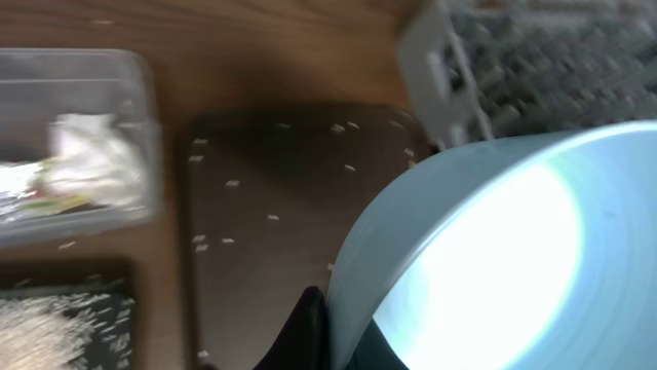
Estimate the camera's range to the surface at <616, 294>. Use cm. approx. 11.6 cm
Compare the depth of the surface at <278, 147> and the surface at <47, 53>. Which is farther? the surface at <278, 147>
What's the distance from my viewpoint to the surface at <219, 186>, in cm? approx. 34.7 cm
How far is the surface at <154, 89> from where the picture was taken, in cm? approx. 35.5 cm
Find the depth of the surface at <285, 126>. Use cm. approx. 38.7 cm
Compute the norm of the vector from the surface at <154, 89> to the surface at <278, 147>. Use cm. approx. 14.5 cm
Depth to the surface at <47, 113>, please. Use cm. approx. 30.8 cm
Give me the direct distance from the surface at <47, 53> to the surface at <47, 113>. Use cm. approx. 8.1 cm
